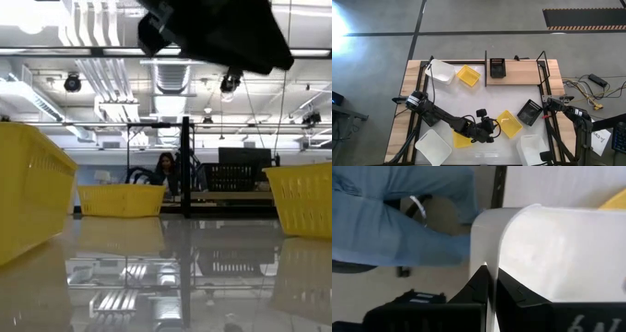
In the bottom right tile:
**Question:** does the spot at pixel (479, 282) exceed 10 cm in distance from the camera
A: No
B: Yes
**Answer:** A

**Question:** What's the camera depth reading for the spot at pixel (484, 298)?
A: 6.2 cm
B: 11.7 cm
**Answer:** A

**Question:** What's the depth of the spot at pixel (614, 207) in this frame?
A: 40.2 cm
B: 28.0 cm
**Answer:** B

**Question:** Check whether the distance from the camera to the spot at pixel (349, 224) exceeds 70 cm.
A: Yes
B: No
**Answer:** B

**Question:** Now find how far the spot at pixel (505, 197) is from the spot at pixel (614, 207).
A: 20.6 cm
B: 13.7 cm
**Answer:** A

